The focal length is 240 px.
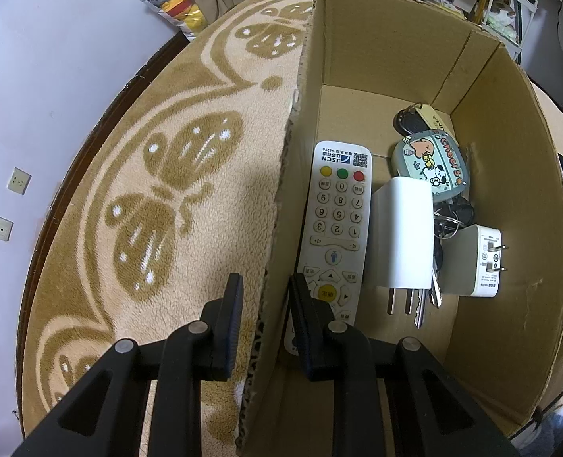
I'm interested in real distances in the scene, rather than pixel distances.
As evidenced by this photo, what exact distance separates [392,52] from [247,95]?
0.15m

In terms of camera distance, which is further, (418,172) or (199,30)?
(199,30)

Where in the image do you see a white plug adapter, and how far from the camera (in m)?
(401, 232), 0.122 m

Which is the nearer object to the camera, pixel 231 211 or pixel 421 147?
pixel 421 147

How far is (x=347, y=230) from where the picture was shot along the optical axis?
15.4 centimetres

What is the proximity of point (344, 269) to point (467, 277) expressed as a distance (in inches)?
3.38

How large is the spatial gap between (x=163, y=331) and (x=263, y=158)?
0.17 m

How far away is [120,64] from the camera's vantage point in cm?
68.6

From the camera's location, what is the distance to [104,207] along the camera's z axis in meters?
0.22

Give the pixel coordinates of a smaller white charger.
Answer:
(477, 262)

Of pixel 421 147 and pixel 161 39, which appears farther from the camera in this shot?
pixel 161 39

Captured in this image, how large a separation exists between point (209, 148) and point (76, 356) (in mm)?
286

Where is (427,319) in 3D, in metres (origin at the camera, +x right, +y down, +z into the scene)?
(0.112, 0.070, 0.154)

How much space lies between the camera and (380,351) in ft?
0.24

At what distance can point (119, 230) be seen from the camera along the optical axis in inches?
8.20

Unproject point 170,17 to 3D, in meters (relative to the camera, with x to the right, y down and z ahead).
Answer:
(-0.436, -0.860, 0.638)

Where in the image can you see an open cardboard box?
(507,180)

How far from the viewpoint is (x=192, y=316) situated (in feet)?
0.58

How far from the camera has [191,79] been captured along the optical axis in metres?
0.25

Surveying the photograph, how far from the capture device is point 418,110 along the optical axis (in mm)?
177

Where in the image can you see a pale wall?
(30, 77)

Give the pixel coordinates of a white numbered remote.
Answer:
[334,229]
